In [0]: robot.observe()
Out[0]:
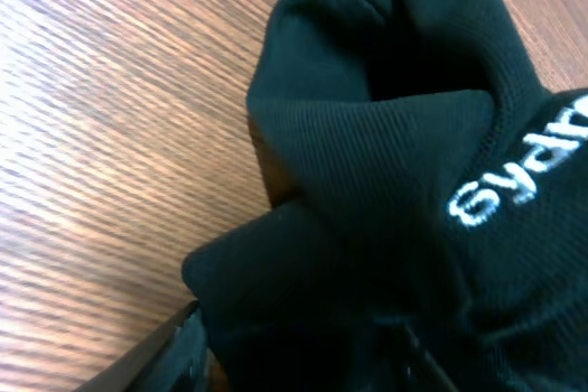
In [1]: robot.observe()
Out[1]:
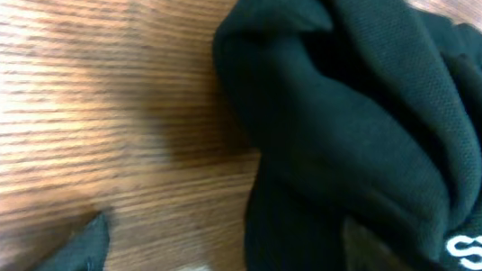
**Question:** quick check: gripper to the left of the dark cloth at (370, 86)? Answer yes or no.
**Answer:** yes

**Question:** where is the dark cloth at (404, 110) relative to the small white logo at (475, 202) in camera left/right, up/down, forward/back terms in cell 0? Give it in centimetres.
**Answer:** left 1.4 cm / up 2.1 cm / forward 0.5 cm

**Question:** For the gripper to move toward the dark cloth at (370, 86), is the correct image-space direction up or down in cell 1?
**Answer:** up

